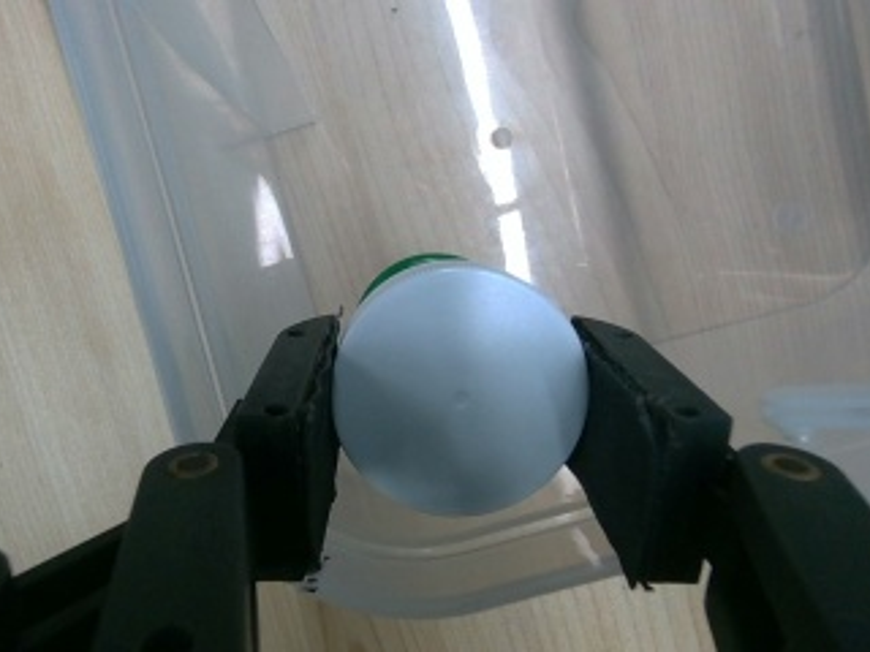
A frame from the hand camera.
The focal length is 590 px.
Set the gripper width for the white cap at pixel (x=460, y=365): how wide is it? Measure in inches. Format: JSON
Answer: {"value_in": 1.5}
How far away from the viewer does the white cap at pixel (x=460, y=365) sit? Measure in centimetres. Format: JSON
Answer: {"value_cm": 8.6}
